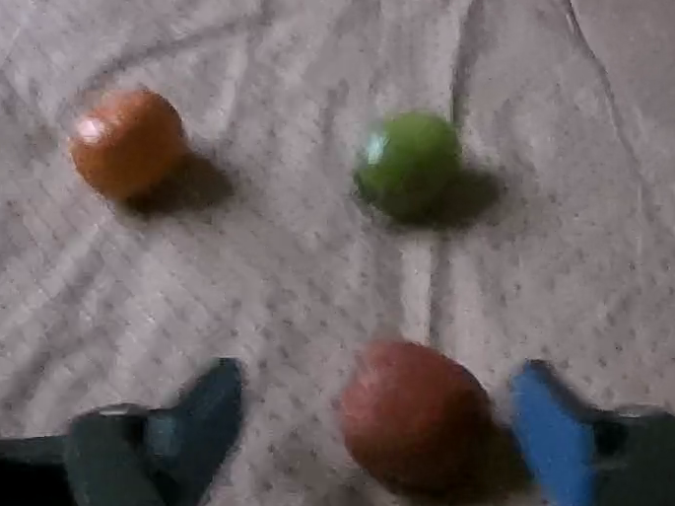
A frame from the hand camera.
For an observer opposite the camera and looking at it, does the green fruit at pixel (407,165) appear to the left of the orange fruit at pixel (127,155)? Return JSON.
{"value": "yes"}
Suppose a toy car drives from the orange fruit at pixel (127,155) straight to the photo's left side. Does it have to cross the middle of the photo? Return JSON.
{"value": "no"}
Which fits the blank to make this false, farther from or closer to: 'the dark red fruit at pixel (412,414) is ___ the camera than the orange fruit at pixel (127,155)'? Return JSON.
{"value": "farther from"}
